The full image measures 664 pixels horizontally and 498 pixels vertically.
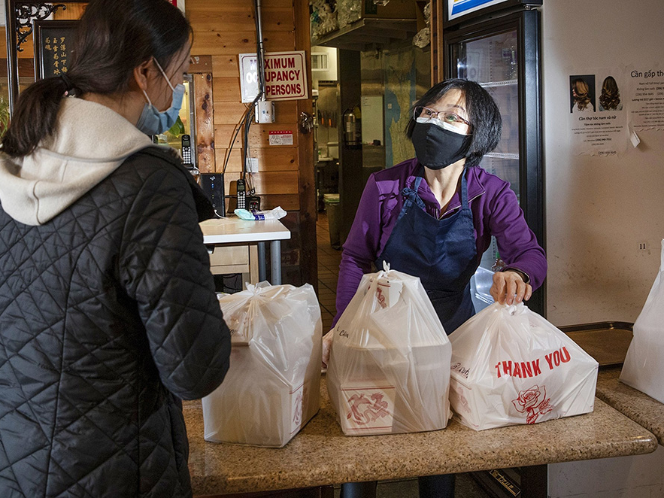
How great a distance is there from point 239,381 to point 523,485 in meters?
0.85

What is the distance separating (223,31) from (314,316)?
469 cm

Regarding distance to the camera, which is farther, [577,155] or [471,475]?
[471,475]

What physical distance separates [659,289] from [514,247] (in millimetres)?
511

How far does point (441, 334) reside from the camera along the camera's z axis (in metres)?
1.45

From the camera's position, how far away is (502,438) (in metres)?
1.45

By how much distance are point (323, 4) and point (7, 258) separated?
6.22m

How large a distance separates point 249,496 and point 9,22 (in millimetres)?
2591

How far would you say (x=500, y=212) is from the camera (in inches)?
84.1

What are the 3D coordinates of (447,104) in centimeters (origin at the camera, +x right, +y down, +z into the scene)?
(36, -45, 213)

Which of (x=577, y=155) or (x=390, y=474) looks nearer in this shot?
(x=390, y=474)

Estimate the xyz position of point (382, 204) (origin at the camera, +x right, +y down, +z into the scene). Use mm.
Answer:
(163, -143, 2188)

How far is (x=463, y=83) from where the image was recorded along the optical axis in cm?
213

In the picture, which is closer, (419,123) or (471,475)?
(419,123)

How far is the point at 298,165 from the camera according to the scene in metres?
5.89

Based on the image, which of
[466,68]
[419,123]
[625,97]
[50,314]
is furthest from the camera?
[466,68]

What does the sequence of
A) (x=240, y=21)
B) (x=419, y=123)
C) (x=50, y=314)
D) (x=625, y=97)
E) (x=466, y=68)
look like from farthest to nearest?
1. (x=240, y=21)
2. (x=466, y=68)
3. (x=625, y=97)
4. (x=419, y=123)
5. (x=50, y=314)

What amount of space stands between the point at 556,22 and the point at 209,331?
1.95 m

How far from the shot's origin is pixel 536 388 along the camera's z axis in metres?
1.49

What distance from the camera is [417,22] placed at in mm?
5564

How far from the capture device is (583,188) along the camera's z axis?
2.55 meters

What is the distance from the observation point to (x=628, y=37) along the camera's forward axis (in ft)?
8.21

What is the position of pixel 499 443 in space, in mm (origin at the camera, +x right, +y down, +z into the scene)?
(356, 412, 1430)
